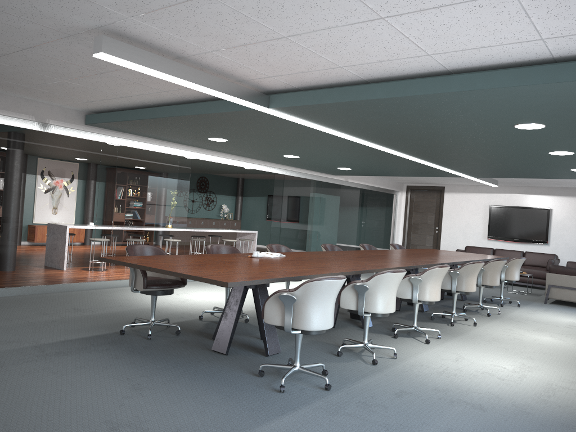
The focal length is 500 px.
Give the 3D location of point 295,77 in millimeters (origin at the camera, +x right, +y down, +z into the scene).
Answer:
(58, -1063, 3826)

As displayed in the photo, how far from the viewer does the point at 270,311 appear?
10.9ft

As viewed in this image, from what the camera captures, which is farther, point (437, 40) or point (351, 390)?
point (351, 390)

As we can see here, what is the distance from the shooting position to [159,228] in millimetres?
7140

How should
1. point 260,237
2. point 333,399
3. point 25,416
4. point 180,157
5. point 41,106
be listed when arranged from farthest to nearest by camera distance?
point 260,237, point 180,157, point 41,106, point 333,399, point 25,416

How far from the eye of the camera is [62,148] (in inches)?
233

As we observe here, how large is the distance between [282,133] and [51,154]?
2.73 m

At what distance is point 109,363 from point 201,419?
44.9 inches

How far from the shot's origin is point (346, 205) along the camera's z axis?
36.9ft

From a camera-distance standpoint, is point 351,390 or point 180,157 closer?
point 351,390

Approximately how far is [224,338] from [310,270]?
2.85ft

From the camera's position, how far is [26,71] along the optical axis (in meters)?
4.26

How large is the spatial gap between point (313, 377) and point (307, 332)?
0.47 metres

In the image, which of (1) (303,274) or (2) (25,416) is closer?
(2) (25,416)

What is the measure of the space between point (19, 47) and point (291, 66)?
1.96 metres

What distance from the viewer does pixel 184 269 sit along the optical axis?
11.4 feet

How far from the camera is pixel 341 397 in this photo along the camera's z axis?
318 cm

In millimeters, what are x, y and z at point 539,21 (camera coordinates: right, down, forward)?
(1253, -967, 2483)

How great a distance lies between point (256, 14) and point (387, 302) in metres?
2.44

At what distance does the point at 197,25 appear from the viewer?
9.49 feet

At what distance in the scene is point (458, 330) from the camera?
5526mm

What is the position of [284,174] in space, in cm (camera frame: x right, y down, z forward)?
(-7, -78, 938)

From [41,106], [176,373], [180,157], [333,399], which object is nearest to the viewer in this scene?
[333,399]
